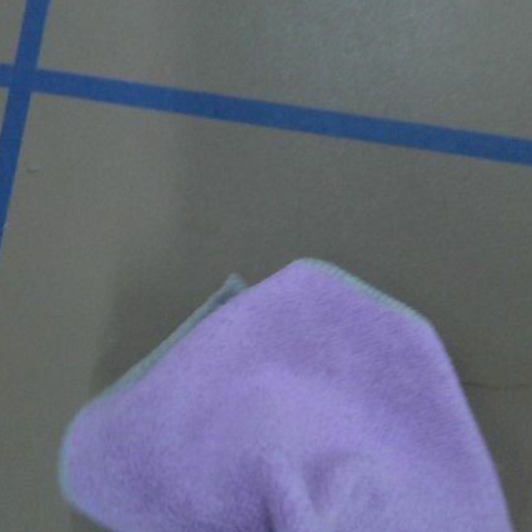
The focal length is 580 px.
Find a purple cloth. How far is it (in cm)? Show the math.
Position in the image: (306, 425)
Endpoints: (79, 413), (471, 413)
Size in the image = 471 - 79 = 392 px
Actual size ~ 14.5 cm
Depth = focal length * actual size / size in the image = 580 * 14.5 / 392 = 21.5 cm
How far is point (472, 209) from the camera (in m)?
0.232
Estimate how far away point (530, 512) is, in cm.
22.4
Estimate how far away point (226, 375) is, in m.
0.211
